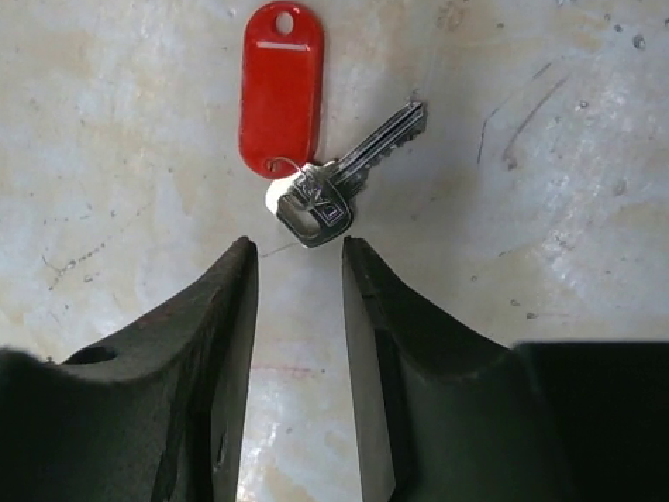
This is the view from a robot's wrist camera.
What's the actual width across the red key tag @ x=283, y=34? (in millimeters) 22 mm
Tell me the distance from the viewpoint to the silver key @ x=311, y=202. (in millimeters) 159 mm
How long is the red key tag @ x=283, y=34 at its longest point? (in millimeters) 49 mm
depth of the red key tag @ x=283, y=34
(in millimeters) 149 mm
